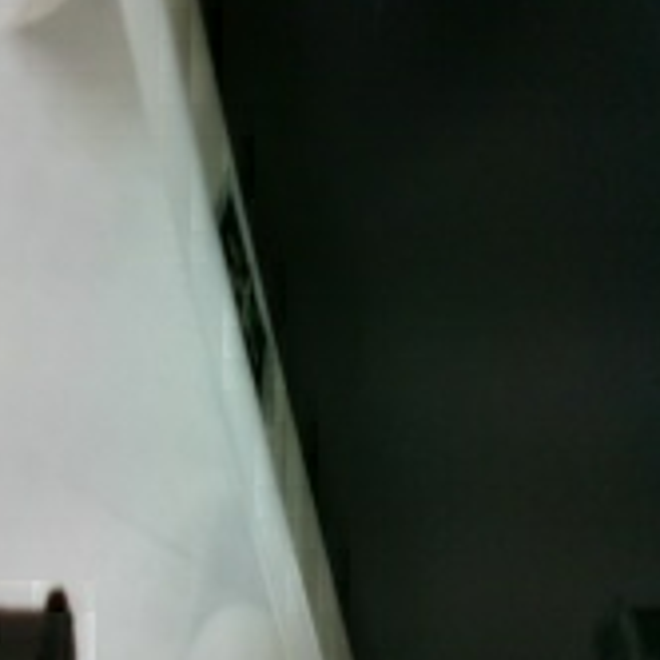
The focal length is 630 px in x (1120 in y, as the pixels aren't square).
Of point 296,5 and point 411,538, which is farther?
point 411,538

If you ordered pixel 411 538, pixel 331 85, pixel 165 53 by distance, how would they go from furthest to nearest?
pixel 411 538
pixel 331 85
pixel 165 53

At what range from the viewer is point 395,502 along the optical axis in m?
0.148

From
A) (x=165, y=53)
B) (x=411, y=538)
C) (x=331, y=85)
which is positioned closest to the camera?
(x=165, y=53)

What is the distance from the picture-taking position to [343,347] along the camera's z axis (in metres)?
0.140

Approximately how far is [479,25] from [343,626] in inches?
3.30

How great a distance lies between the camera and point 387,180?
0.133 meters

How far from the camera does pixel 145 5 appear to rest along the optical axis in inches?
4.09

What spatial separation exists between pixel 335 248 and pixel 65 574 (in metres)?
0.078

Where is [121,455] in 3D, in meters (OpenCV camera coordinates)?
(-0.048, 0.016, 0.142)

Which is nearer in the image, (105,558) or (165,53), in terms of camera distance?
(165,53)

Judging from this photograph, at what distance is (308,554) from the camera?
148 millimetres

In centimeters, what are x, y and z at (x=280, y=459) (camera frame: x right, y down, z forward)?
(-1.1, 1.6, 13.3)

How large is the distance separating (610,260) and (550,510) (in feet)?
0.116

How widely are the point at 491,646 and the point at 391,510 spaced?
3.3 cm

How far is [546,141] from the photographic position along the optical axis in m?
0.133

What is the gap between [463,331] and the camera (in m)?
0.141

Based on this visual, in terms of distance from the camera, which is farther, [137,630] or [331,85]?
[137,630]

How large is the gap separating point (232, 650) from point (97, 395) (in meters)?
0.045

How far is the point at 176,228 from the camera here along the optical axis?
13.2 cm

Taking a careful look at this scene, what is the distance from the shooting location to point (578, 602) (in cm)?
15.6

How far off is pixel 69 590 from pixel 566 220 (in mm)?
123

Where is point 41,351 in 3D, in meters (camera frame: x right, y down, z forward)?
(-0.064, 0.003, 0.136)
